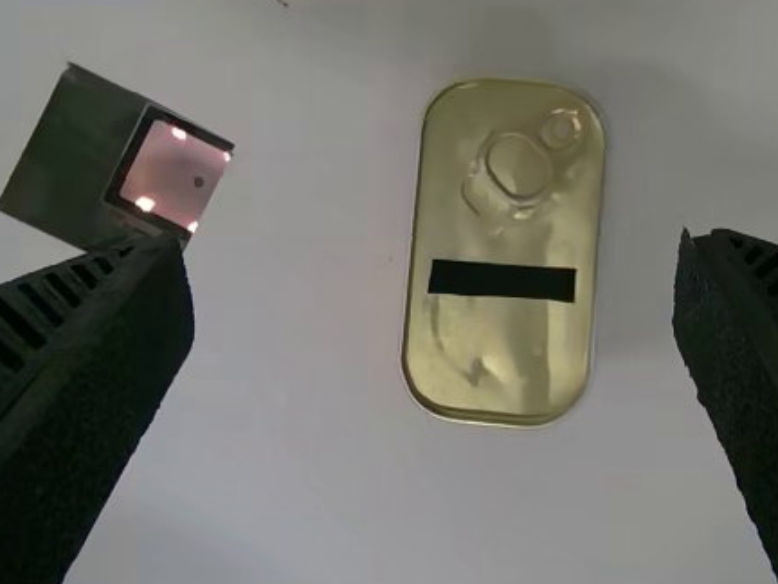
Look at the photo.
Prompt: Distance of the scanner from the lens (cm)? Spell it out.
Response: twenty-seven centimetres

Prompt: Planning a pinch grasp: is the tin narrower than the 12 centimetres finger gap? Return a boolean.
Response: true

